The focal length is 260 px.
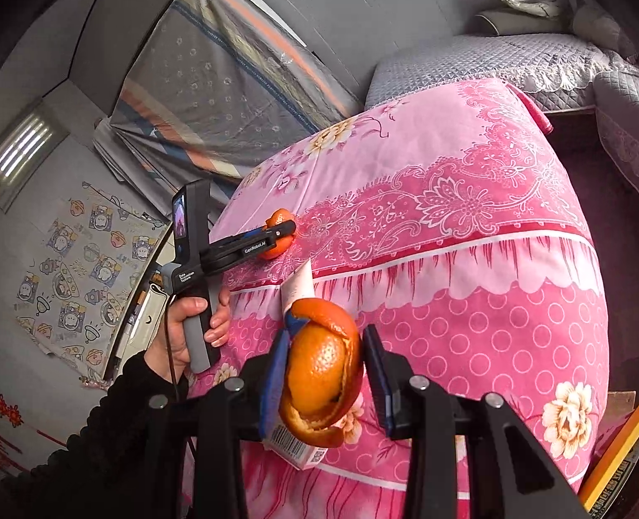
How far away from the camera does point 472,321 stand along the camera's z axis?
0.487 ft

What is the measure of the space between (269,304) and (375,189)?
193 mm

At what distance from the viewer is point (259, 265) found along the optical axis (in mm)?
381

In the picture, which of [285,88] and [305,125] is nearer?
[285,88]

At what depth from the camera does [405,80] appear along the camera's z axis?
811 millimetres

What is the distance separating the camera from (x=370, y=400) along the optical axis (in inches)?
6.33

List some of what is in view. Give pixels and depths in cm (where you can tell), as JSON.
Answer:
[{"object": "yellow-edged board", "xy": [617, 443]}, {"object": "barcode", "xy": [295, 447], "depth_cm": 15.7}]

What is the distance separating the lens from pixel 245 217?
1.708ft

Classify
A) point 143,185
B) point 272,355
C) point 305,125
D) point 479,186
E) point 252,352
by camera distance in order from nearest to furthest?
point 272,355 → point 479,186 → point 252,352 → point 305,125 → point 143,185

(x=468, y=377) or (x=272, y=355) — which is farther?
(x=468, y=377)

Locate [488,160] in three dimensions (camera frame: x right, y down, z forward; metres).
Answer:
(0.171, -0.104, 0.207)

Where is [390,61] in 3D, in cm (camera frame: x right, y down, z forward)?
(39.8, -114.3, 110.9)

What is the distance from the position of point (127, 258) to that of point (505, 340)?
2.667m

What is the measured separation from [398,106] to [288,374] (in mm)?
473

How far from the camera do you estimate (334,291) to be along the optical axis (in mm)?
254

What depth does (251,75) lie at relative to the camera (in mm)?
1102

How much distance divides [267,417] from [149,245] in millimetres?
2687

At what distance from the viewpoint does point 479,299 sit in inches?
6.01
